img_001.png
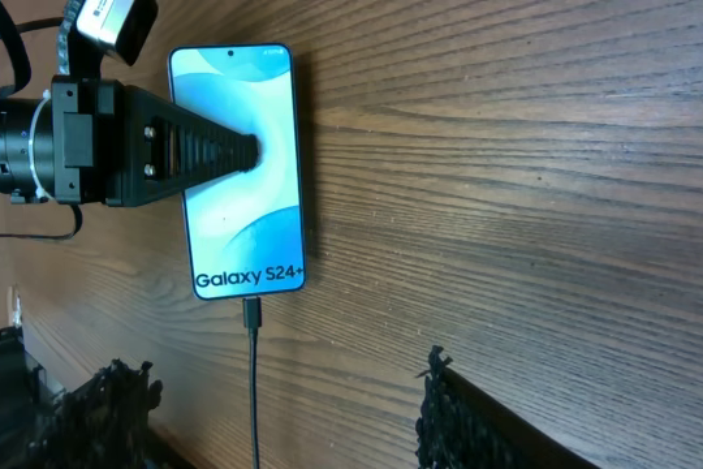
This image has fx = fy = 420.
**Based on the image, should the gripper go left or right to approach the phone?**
left

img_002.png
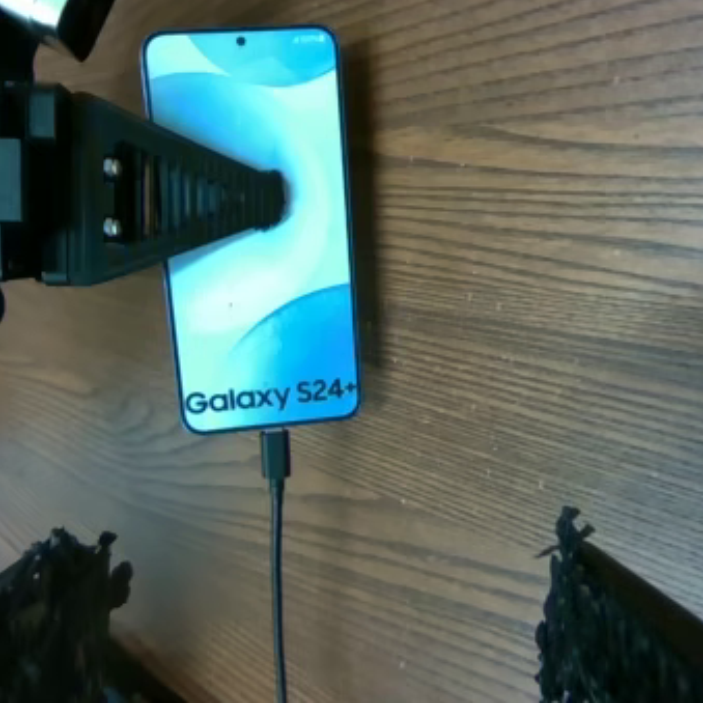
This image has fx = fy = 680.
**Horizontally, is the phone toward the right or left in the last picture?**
left

